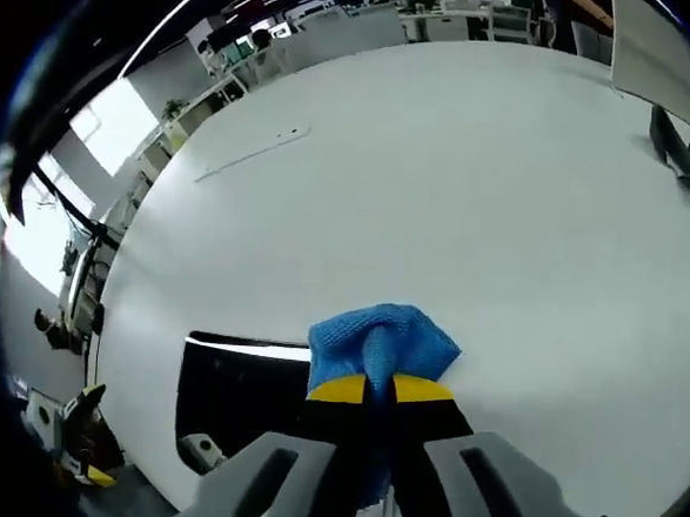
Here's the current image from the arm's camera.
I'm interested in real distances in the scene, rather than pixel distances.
Kindly provide the distance between pixel (473, 199) and pixel (165, 253). 470 millimetres
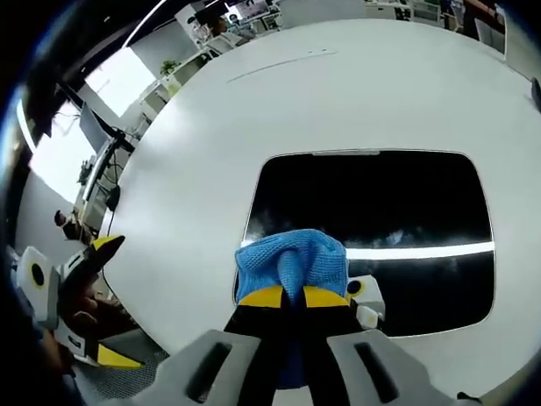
Kindly provide the distance between pixel (168, 269) and pixel (373, 342). 233 millimetres
